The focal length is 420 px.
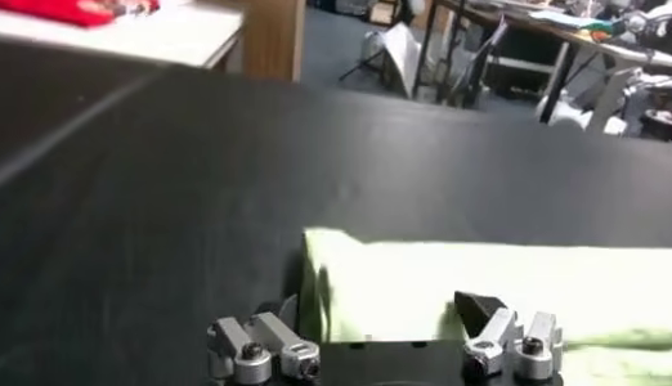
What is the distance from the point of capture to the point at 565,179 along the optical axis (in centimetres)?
44.4

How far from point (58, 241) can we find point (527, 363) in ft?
0.86

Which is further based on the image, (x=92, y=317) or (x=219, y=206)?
(x=219, y=206)

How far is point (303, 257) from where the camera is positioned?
0.911 ft

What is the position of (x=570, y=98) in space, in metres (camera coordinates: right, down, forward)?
(1.732, -0.696, 3.007)

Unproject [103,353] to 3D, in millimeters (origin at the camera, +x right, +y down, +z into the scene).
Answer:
(-108, 75, 201)

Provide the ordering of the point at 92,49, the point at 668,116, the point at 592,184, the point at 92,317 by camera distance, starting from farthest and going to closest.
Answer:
the point at 668,116 → the point at 92,49 → the point at 592,184 → the point at 92,317

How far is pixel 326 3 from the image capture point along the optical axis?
6.30 metres

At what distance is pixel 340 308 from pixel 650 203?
39.2cm

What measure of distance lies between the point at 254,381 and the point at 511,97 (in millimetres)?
4001

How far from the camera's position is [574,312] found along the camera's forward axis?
22.9cm

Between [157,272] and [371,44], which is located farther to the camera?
[371,44]

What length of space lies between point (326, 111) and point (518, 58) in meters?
3.86

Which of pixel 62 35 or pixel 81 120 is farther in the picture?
pixel 62 35

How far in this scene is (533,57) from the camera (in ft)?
12.25

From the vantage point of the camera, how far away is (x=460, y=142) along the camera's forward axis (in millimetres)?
487

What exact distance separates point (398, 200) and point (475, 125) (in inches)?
9.53

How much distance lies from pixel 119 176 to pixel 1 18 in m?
0.48

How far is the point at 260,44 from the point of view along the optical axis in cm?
111.3

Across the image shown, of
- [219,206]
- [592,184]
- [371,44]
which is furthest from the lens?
[371,44]

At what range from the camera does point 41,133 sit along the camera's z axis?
1.210ft

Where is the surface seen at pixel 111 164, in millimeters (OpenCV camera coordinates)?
(-175, -22, 341)

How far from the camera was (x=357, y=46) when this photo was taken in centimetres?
445.0
